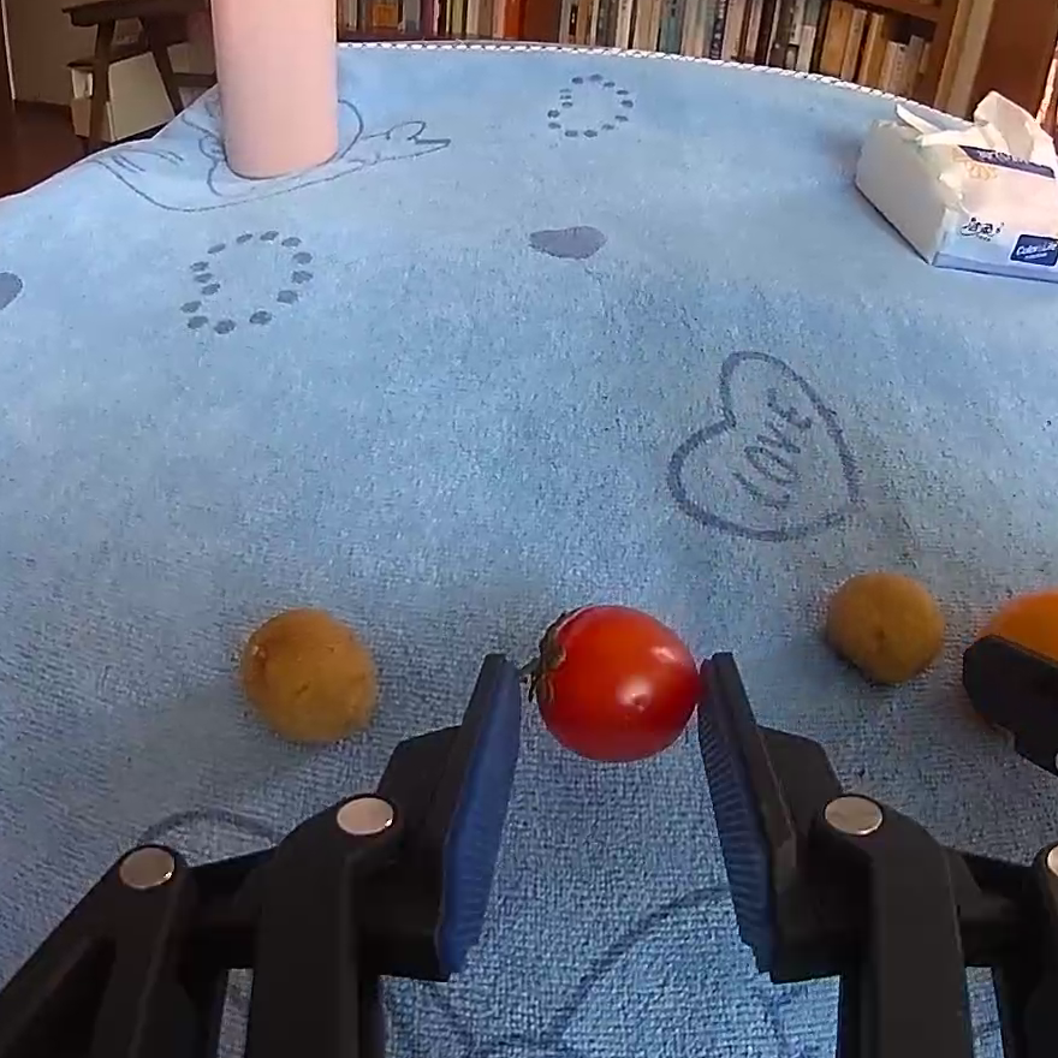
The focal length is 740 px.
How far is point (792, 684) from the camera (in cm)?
16.2
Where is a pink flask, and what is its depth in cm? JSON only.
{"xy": [273, 17], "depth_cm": 27.0}
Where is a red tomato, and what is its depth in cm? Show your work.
Location: (616, 681)
Endpoints: (539, 655), (690, 717)
Apparent size = √((690 - 539)² + (717 - 655)²) = 163 px
Actual size ≈ 2.6 cm
Distance from the camera = focal length × actual size / apparent size = 740 × 2.6 / 163 = 11.8 cm
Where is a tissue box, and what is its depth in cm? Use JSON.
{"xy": [990, 209], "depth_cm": 30.4}
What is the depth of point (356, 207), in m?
0.29
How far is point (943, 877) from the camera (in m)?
0.07
